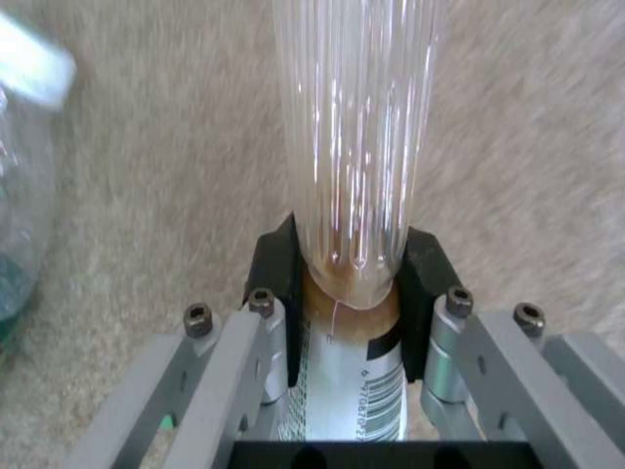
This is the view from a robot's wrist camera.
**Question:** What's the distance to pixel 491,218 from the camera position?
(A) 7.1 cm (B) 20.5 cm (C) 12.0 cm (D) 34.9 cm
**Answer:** B

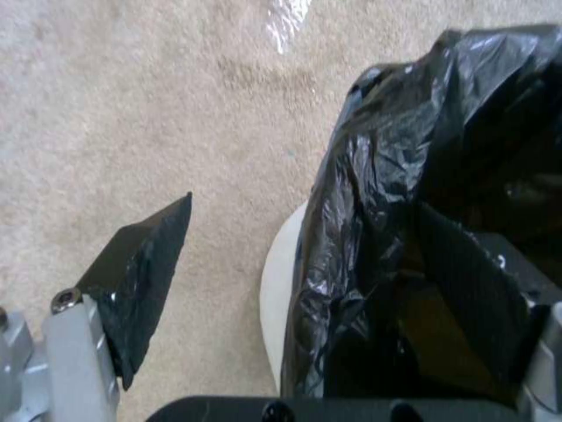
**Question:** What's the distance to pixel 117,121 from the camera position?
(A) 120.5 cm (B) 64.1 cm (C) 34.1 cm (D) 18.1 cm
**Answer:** C

